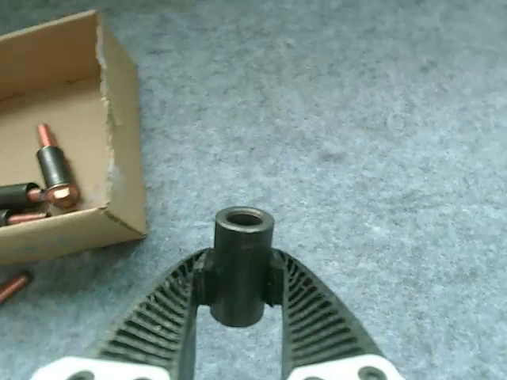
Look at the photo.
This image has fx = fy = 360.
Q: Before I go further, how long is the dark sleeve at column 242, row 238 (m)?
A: 0.039 m
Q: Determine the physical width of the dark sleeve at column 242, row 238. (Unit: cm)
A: 1.8 cm
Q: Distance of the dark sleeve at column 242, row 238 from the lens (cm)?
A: 10.7 cm
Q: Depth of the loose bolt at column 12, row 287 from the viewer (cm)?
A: 22.1 cm
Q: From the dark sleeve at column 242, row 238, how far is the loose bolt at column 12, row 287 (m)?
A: 0.193 m
